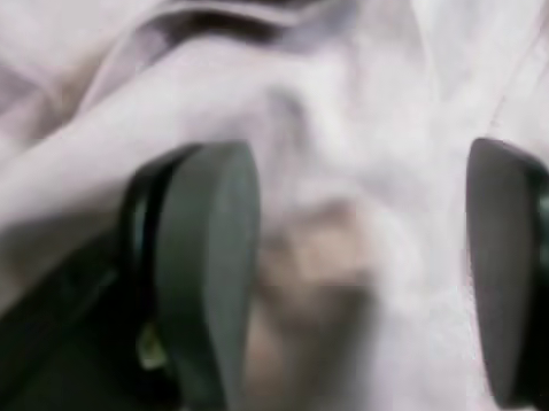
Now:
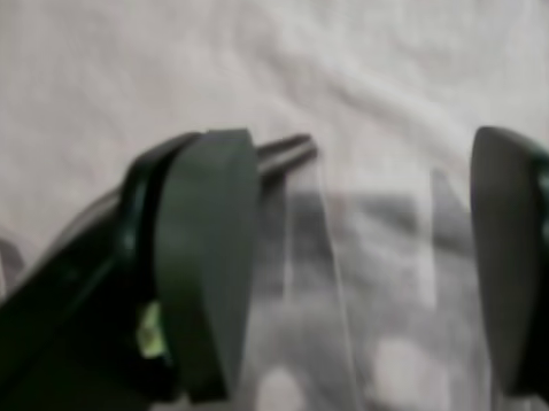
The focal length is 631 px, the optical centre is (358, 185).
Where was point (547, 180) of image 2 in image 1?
on the gripper
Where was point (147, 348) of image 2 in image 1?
on the gripper
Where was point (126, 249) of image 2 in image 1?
on the gripper
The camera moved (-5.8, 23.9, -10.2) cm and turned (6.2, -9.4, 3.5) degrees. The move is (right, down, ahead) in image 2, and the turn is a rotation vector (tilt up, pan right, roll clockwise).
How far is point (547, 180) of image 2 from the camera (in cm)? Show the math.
Match in image 1: it moves with the camera, so can't triangulate
Depth by eye ≈ 8.7 cm
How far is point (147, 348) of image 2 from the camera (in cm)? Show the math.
Match in image 1: it moves with the camera, so can't triangulate
Depth by eye ≈ 8.7 cm
